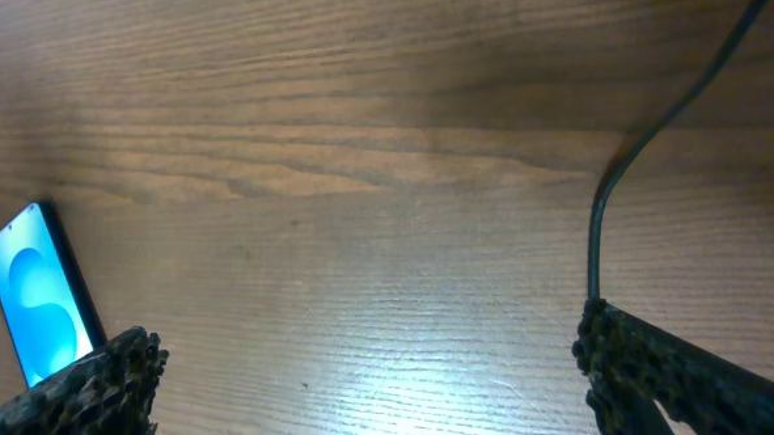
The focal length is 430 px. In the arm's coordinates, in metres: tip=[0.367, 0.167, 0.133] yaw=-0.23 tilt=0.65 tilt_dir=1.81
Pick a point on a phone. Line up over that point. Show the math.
Phone: pixel (50, 316)
Where the gripper would land: (437, 299)
Offset right in the image ≈ -0.277 m
Offset up in the image ≈ -0.022 m
Image right, in the arm's axes = (cos(yaw), sin(yaw)) = (cos(-0.23), sin(-0.23)) = (0.974, -0.228)
Image up, in the arm's axes = (-sin(yaw), cos(yaw)) = (0.228, 0.974)
Move = offset right × image right + offset up × image up = -0.277 × (0.974, -0.228) + (-0.022) × (0.228, 0.974) = (-0.275, 0.042) m
New position = tip + move = (0.367, 0.167) + (-0.275, 0.042) = (0.092, 0.209) m
Length of the move = √((-0.275)² + 0.042²) = 0.278 m
Lined up before moving (within 0.02 m)? 0.278 ≥ 0.02, so no
